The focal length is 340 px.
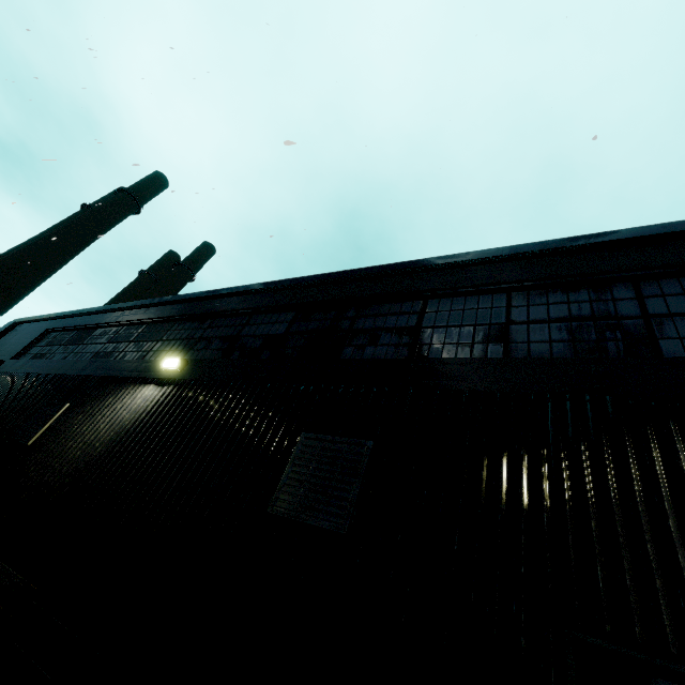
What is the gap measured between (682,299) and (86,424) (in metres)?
9.57

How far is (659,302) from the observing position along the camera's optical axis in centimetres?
404

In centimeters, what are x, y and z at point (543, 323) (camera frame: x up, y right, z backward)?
(24, 261, -446)

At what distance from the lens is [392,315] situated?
5.75 m

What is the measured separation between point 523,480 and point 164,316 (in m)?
8.94

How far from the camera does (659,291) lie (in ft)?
13.6

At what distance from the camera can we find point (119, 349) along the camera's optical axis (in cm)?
902

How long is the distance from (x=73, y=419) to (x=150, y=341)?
2.35 metres

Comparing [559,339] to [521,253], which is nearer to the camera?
[559,339]

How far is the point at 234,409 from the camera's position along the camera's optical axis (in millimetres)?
5332

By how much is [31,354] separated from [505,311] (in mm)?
14327

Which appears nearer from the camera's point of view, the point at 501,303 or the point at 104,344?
the point at 501,303

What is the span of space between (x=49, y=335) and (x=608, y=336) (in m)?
15.8

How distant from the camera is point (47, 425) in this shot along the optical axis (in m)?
7.21

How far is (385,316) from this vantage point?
19.0 feet

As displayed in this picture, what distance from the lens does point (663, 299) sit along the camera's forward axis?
160 inches

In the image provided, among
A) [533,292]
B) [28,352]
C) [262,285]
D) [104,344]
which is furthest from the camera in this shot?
[28,352]

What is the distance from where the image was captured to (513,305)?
16.0 ft

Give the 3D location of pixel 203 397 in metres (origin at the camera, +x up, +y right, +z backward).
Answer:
(-0.94, -2.37, -5.85)

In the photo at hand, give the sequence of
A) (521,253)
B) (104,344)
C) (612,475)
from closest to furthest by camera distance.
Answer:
(612,475) → (521,253) → (104,344)

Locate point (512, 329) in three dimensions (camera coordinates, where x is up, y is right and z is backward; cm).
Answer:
(18, 227, -459)

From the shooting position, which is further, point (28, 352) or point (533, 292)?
point (28, 352)

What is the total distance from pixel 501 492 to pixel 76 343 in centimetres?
1231
